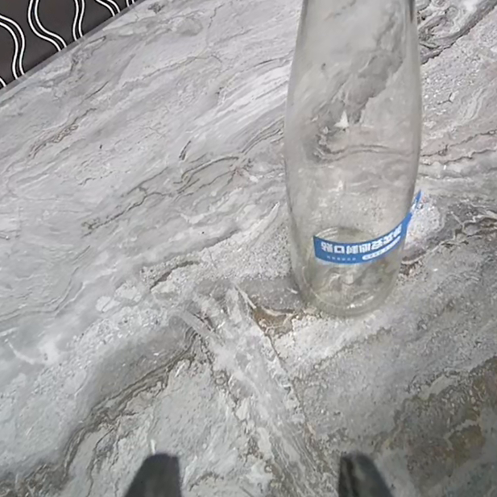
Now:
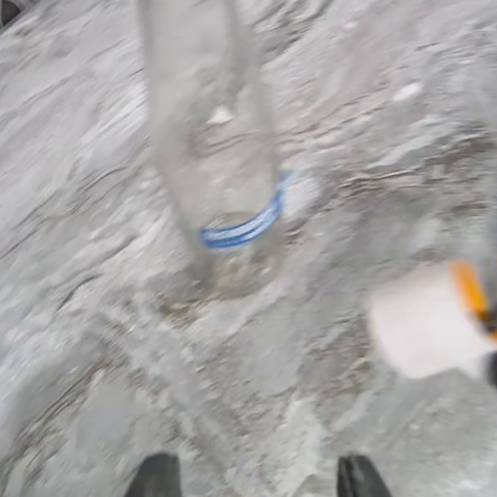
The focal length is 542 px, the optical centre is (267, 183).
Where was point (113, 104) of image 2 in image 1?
[233, 91]
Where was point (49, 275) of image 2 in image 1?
[146, 250]
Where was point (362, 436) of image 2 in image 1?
out of view
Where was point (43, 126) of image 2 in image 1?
[163, 101]
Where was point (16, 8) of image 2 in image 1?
out of view
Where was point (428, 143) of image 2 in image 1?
out of view
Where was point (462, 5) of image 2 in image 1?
out of view
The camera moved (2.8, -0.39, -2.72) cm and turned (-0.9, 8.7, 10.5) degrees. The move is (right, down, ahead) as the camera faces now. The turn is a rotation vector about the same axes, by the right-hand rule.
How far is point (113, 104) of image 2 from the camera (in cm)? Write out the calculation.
Match in image 1: (233, 91)
Lens distortion: small, but non-square pixels can throw off triangulation
Depth by eye ≈ 55.0 cm
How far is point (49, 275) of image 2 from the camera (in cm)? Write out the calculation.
Match in image 1: (146, 250)
Lens distortion: small, but non-square pixels can throw off triangulation
Depth by eye ≈ 43.0 cm
